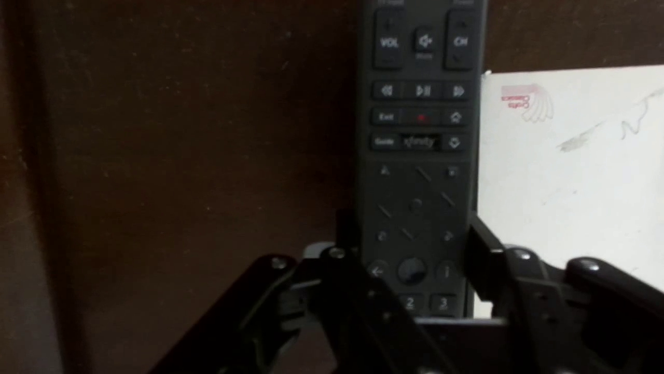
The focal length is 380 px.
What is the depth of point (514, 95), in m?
0.193
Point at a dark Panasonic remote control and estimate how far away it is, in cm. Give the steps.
Location: (420, 34)
Edges: (358, 153), (477, 159)
Apparent span = √((477 − 358)² + (159 − 153)²) = 119 px
Actual span ≈ 4.4 cm
Depth = focal length × actual span ÷ apparent span = 380 × 4.4 ÷ 119 = 14.1 cm
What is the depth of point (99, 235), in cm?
20.9
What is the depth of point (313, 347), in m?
0.227
